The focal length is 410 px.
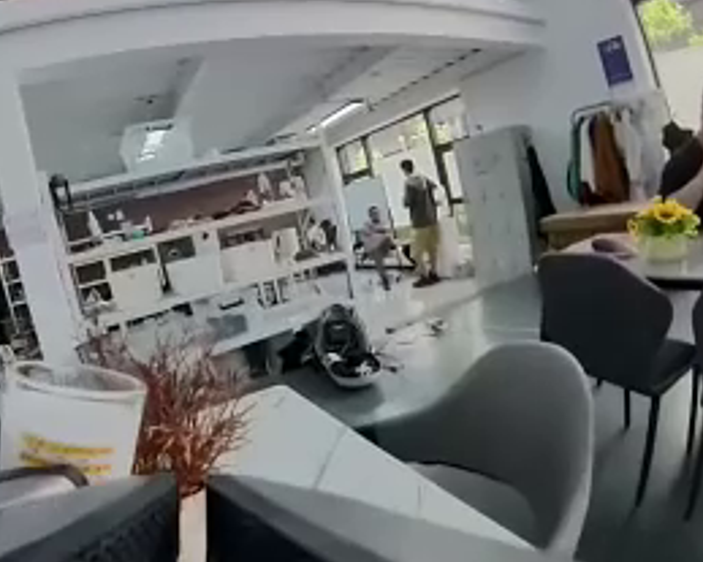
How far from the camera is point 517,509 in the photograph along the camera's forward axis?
70.5 centimetres

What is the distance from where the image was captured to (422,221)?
633.6cm

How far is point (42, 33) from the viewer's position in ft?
5.793

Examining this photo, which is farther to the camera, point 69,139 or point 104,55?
point 69,139

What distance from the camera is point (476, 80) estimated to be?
542.6 cm

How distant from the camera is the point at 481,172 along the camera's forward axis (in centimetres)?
534.8

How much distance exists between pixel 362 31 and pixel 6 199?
9.528 ft

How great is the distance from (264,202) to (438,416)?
235.9cm

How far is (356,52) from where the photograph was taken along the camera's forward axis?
4149mm

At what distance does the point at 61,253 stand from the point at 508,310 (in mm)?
3569

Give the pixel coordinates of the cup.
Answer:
(71, 416)

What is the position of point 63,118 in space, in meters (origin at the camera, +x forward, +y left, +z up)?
(3.089, 2.637, 1.640)

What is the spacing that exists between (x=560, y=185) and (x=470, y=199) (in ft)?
3.716

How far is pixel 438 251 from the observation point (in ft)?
20.996

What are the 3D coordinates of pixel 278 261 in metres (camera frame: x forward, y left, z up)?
(2.871, 0.501, 0.134)

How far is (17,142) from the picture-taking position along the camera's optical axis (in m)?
1.762

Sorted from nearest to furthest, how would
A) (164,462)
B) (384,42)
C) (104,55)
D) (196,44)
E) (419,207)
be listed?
(164,462)
(104,55)
(196,44)
(384,42)
(419,207)

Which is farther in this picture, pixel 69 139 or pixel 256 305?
pixel 69 139
